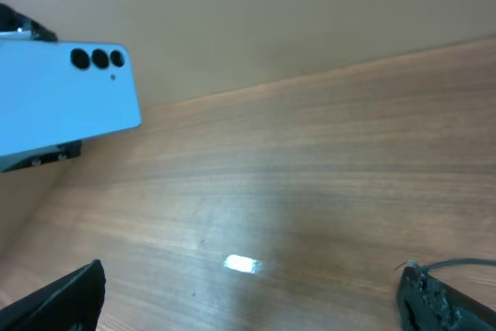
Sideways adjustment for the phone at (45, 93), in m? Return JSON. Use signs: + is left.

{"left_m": 0.141}

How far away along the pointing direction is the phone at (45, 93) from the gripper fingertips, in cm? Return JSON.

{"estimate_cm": 13.5}

